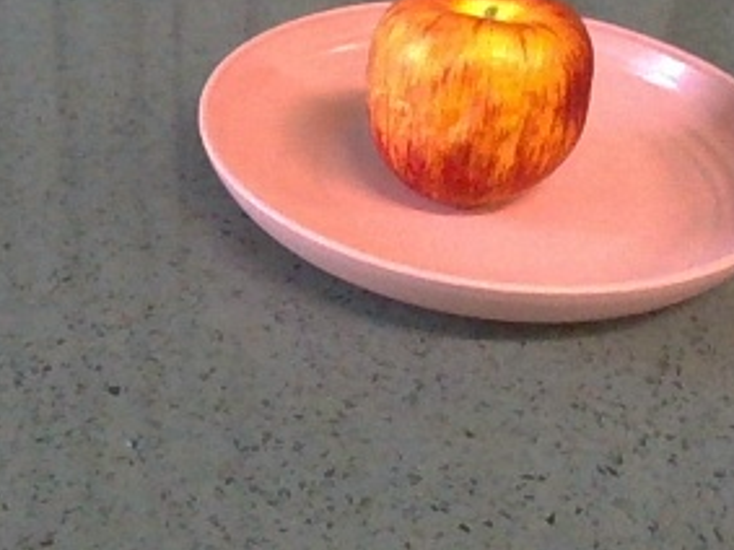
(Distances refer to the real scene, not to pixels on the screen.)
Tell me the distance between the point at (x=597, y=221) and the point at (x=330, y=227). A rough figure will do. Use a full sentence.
The real-world distance between the point at (x=597, y=221) and the point at (x=330, y=227) is approximately 9cm.
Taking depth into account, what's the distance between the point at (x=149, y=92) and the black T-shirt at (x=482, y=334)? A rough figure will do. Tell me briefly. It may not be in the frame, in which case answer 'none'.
none
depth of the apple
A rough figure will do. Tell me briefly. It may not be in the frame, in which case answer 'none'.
The camera sees the apple at a depth of 30cm.
